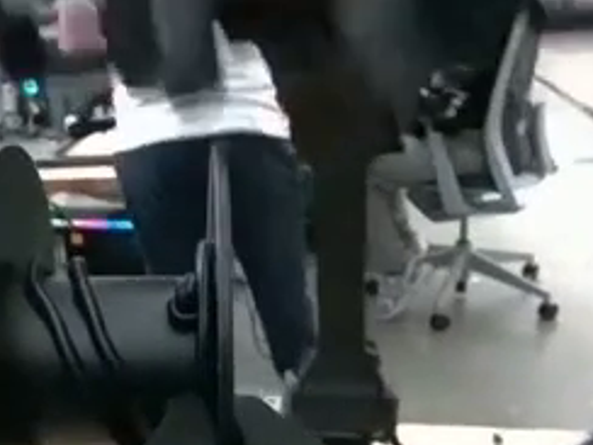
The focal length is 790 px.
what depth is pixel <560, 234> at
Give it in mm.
3687 millimetres.

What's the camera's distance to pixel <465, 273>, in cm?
314.2 centimetres.

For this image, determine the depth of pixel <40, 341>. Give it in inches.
5.0 inches.

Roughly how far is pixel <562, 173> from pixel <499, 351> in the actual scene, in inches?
85.3 inches.

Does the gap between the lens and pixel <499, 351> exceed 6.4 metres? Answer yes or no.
No.

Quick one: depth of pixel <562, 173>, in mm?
4604 millimetres.

